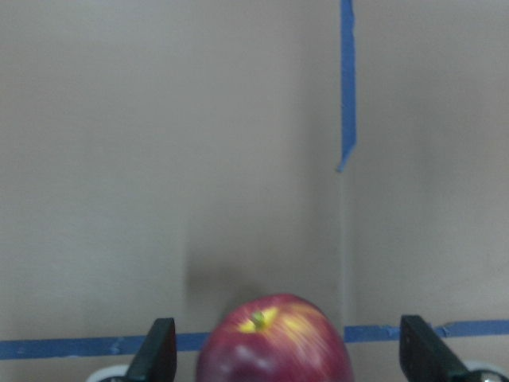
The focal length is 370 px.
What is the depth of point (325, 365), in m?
0.165
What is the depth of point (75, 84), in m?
0.204
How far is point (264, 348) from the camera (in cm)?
16.4
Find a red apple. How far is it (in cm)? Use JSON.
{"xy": [276, 338], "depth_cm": 16.6}
